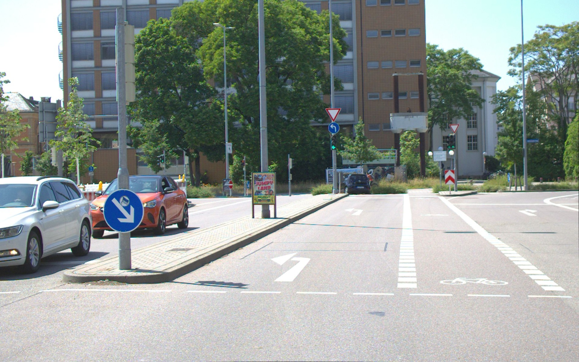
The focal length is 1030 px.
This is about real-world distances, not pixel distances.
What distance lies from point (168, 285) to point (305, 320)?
3.60 m

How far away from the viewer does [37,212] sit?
16.0 metres

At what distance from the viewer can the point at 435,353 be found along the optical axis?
871 cm

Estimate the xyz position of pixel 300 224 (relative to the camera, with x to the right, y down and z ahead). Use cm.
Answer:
(34, 124, 2750)

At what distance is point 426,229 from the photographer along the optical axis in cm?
2602

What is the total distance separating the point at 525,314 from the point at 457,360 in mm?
2806

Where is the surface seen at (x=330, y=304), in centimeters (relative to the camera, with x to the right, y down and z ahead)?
(49, 144, 1176)

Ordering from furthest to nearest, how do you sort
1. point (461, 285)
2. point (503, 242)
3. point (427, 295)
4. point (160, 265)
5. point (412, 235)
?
1. point (412, 235)
2. point (503, 242)
3. point (160, 265)
4. point (461, 285)
5. point (427, 295)

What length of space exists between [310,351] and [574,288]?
18.9 feet

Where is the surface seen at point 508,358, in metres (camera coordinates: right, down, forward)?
(1.81, 1.47, 8.45)

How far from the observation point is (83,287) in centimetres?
1348

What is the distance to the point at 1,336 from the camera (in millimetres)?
9555

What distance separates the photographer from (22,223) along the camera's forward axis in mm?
15441

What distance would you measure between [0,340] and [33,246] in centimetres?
611

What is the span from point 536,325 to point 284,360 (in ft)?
10.3

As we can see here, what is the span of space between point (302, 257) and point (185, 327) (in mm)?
7649

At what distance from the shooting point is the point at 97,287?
1349 cm

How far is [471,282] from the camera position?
45.5 feet

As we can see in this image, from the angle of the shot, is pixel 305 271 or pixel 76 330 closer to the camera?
pixel 76 330

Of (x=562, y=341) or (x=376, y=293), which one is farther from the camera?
(x=376, y=293)

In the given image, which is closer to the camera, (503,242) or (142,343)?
(142,343)

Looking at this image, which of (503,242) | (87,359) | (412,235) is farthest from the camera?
(412,235)

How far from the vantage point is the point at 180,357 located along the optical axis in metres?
8.60
